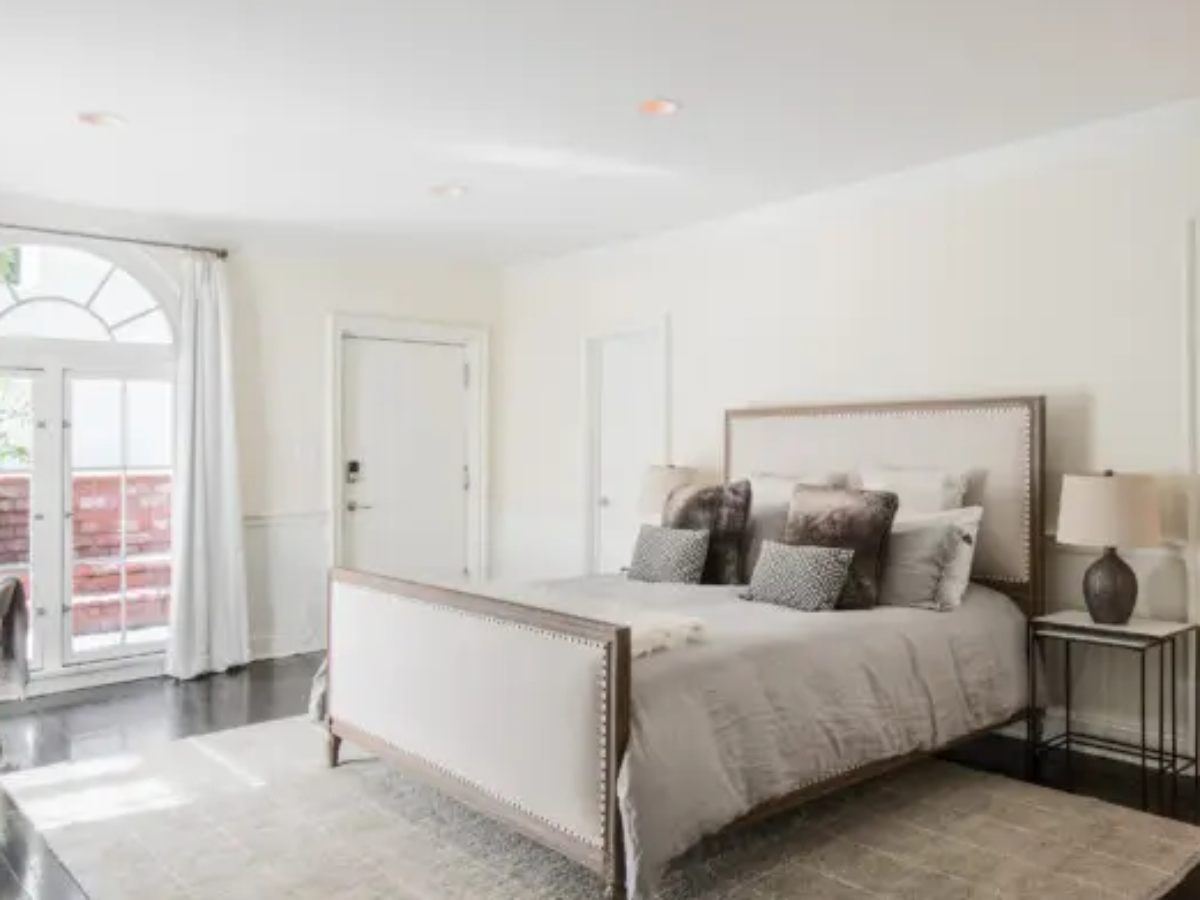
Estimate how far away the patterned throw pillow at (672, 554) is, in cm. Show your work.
Opposite edges: (632, 552), (708, 552)
Actual size ≈ 32.9 cm
Apparent size = 708 − 632 = 76 px
Focal length ≈ 990 px
Depth = focal length × actual size / apparent size = 990 × 32.9 / 76 = 428.6 cm
